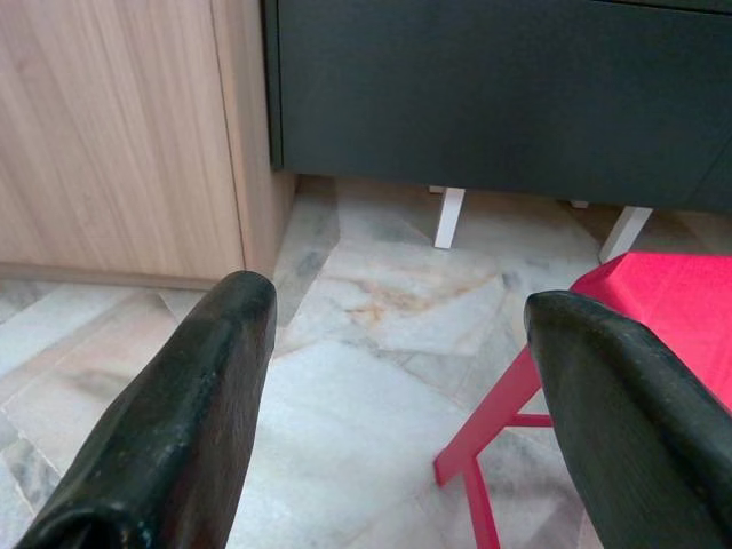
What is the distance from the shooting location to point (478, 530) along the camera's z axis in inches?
20.54

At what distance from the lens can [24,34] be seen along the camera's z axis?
1.743 ft

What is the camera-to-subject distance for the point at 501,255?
105.9 cm

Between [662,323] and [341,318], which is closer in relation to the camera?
[662,323]

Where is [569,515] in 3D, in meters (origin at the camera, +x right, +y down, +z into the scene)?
(0.282, 0.335, 0.651)

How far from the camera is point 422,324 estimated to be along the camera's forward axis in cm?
88.6

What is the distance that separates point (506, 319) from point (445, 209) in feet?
0.848

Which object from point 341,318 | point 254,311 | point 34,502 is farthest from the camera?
point 341,318

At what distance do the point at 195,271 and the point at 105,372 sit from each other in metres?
0.210

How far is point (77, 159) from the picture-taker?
64.2 cm

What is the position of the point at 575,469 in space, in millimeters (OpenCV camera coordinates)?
(38, 35, 84)

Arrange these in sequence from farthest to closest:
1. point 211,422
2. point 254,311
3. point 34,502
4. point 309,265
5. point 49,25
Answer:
point 309,265 > point 34,502 > point 49,25 > point 254,311 > point 211,422

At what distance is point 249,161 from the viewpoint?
67.7 centimetres

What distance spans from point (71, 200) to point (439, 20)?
0.599 metres

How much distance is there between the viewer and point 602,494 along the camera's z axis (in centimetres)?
7.5

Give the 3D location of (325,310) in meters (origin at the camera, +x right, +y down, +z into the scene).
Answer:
(-0.081, 0.065, 0.888)

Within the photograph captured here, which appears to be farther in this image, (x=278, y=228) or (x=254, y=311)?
(x=278, y=228)

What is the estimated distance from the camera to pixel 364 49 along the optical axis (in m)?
0.685

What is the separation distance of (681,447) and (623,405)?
10 millimetres

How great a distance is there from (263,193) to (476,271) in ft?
1.593

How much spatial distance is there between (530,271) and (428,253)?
227 mm

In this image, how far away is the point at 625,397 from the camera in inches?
2.65

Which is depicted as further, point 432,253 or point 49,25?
point 432,253
